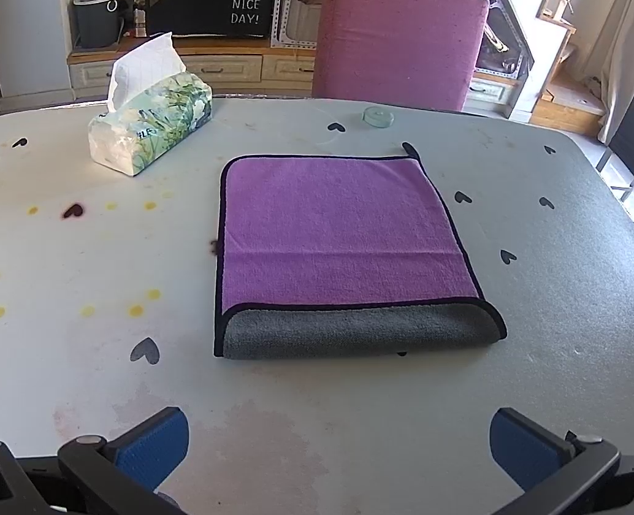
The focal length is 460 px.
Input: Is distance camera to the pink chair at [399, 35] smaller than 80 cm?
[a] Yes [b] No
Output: [b] No
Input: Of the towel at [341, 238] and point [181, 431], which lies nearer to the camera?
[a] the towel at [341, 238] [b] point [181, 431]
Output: [b] point [181, 431]
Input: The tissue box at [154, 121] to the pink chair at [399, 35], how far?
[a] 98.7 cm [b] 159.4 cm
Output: [b] 159.4 cm
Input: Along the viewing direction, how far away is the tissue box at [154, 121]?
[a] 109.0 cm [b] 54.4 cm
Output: [b] 54.4 cm
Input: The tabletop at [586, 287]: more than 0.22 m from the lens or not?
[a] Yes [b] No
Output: [a] Yes
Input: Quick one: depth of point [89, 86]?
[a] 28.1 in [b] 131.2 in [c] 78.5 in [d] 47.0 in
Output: [c] 78.5 in
